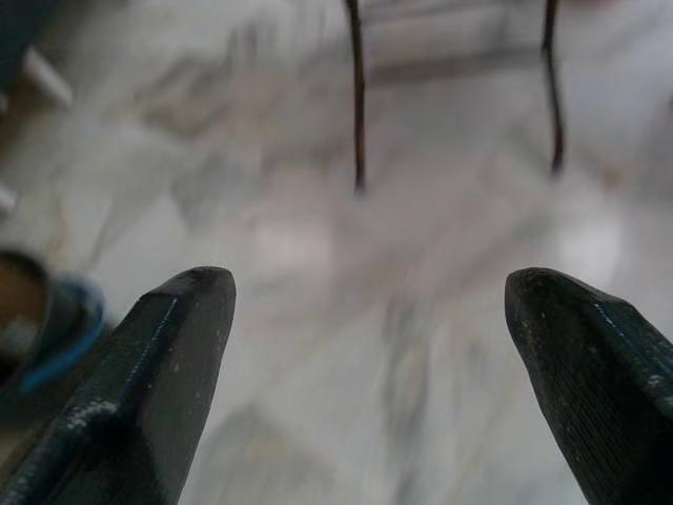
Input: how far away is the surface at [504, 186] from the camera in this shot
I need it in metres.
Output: 0.929 metres
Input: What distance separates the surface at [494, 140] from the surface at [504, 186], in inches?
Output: 5.1 inches
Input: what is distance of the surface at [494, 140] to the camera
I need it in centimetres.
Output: 98.8 centimetres
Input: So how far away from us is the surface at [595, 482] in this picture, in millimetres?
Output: 67 millimetres
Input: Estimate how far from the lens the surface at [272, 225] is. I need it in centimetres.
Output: 97.5 centimetres
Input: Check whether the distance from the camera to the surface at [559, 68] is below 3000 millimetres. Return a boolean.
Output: true
